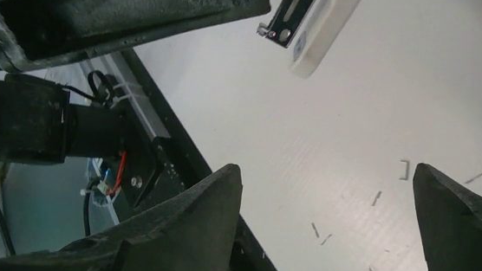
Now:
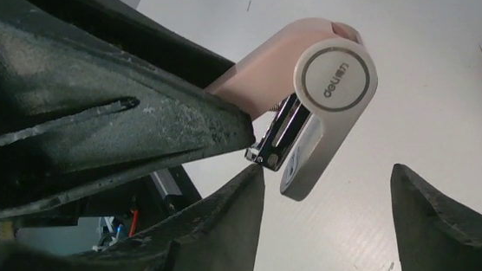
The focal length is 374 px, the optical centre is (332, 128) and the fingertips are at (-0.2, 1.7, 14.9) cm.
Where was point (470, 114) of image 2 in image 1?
[464, 42]
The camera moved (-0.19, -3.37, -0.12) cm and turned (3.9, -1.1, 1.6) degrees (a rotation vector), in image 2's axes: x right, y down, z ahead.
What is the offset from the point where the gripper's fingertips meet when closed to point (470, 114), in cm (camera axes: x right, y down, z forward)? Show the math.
Match in image 1: (464, 42)
Lens distortion: small
With the camera's turn undone = (464, 42) rotated by (-3.9, 1.1, -1.6) degrees = (468, 64)
Parallax in y = 64 − 114 = -50 px
Pixels from centre = 64 − 128 = -64 px
Depth = (focal length × move down − pixels from centre × move ahead) / parallax = (374 × (-3.37) − (-64) × (-0.12)) / (-50) = (-1260.38 − 7.68) / (-50) = -1268.06 / (-50) = 25.4 cm
Right of the camera = (x − centre x) × depth / focal length = (470 − 332) × 25.4 / 374 = 9.4 cm
Down from the camera = (y − centre y) × depth / focal length = (114 − 128) × 25.4 / 374 = -1.0 cm
Offset = (right, down, depth) − fingertips = (9.4, -1.0, 25.4) − (-0.2, 1.7, 14.9) = (9.6, -2.7, 10.5) cm
Would closing now pinch that exact spot? no
